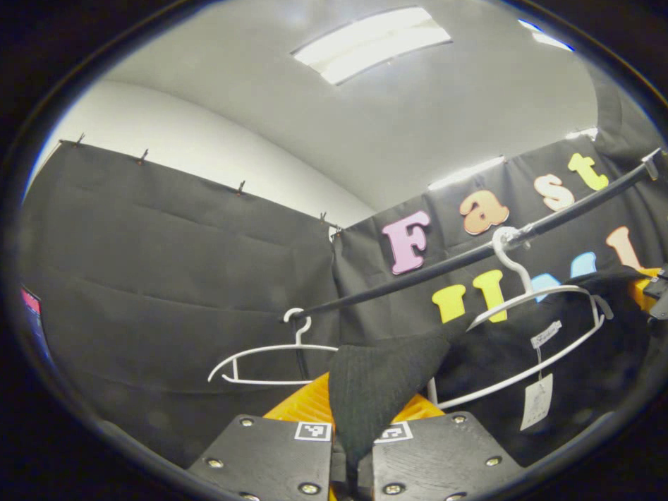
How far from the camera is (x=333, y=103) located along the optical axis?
6.154 feet

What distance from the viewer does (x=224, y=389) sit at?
0.631m

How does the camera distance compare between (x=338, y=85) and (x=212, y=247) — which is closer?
(x=212, y=247)

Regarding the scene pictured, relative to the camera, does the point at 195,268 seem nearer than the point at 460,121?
Yes

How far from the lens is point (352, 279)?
51.64 inches

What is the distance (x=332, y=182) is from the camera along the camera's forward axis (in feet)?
9.399

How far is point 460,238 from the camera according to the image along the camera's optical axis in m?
0.988

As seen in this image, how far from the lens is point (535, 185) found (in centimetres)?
74.4

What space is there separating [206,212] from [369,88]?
195.8 centimetres

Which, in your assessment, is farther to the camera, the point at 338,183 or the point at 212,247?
the point at 338,183

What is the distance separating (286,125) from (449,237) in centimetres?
226.1

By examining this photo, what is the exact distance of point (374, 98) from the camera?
176.2 centimetres

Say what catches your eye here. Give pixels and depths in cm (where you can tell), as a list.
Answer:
- black rail [436,267]: 28.7 cm
- white hanger [547,291]
- black knit garment [508,347]

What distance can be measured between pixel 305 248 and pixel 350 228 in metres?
0.370

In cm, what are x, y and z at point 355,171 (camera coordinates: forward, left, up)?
(281.9, -27.6, 118.7)

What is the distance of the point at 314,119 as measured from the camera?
6.881ft

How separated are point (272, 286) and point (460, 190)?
3.875 feet

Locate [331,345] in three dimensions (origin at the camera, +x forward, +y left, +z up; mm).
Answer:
(1066, 18, -552)
